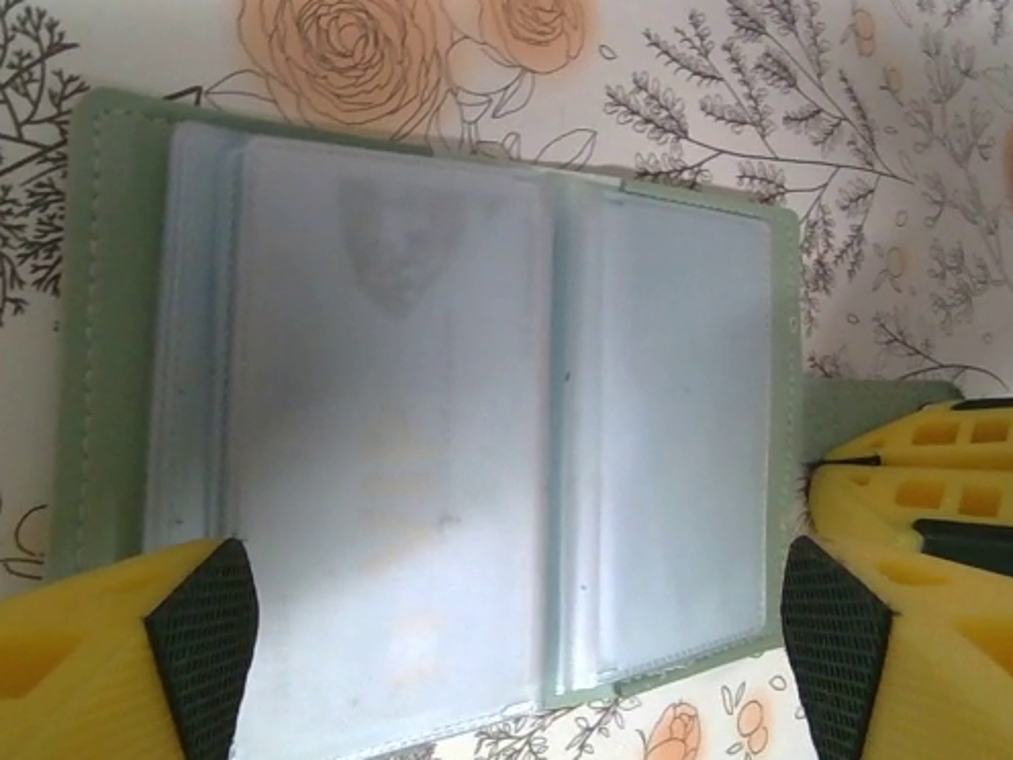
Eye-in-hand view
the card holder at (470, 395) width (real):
4.1 in
